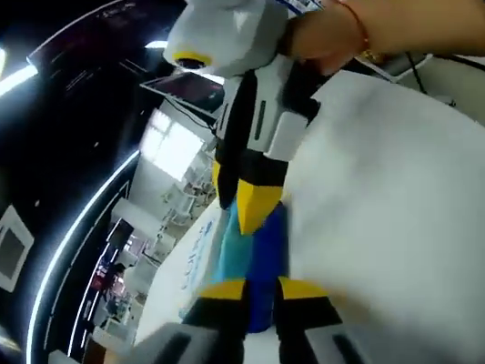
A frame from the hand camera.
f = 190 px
1. Range to the surface at (116, 213), in m? Answer in JSON.
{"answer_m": 4.893}
2. Find the real distance, not the image one, between the white table at pixel (408, 219) and the pack at pixel (262, 244). Use m. Answer in JSON.
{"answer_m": 0.110}
3. How far off is the surface at (116, 213) from the surface at (216, 96), in m? Answer in JSON.
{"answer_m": 5.867}
4. Which object, the white table at pixel (408, 219) or the pack at pixel (262, 244), has more distance to the camera? Answer in JSON.
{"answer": "pack"}
5. Between the surface at (242, 208) and the surface at (306, 206), which is further from where the shot was taken? Answer in JSON.
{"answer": "surface at (306, 206)"}
